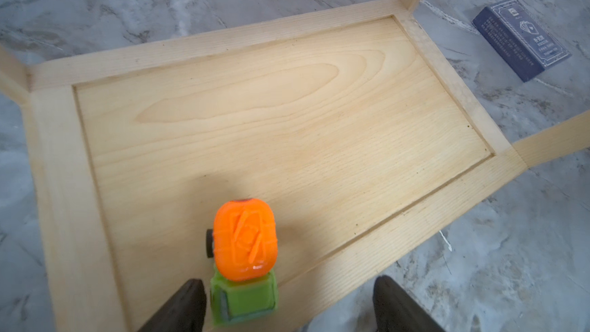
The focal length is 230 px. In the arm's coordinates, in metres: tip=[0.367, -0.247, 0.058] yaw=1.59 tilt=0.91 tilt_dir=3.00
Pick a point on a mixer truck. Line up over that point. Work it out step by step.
Mixer truck: pixel (243, 251)
Spot straight below the gripper: (278, 285)
Error right in the picture ~ -0.021 m
Error up in the picture ~ 0.012 m
Picture right, in the arm's axes = (cos(yaw), sin(yaw)) = (cos(1.59), sin(1.59)) = (-0.019, 1.000)
Picture up, in the arm's axes = (-sin(yaw), cos(yaw)) = (-1.000, -0.019)
Move = error right * picture right + error up * picture up = -0.021 * (-0.019, 1.000) + 0.012 * (-1.000, -0.019) = (-0.012, -0.021) m
Target = tip + move = (0.367, -0.247) + (-0.012, -0.021) = (0.355, -0.268) m
Distance to move = sqrt((-0.012)**2 + (-0.021)**2) = 0.024 m
Lined up before moving (within 0.02 m)? 0.024 >= 0.02, so no
